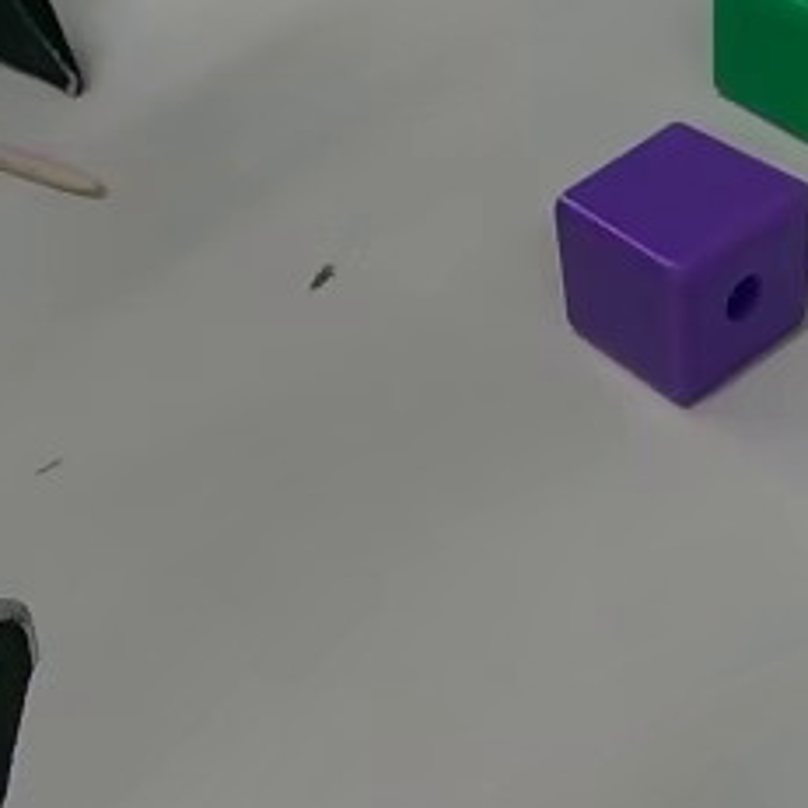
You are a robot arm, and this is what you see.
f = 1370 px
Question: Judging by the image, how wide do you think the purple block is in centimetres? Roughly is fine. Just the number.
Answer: 4

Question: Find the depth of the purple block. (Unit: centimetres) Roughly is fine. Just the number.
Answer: 20

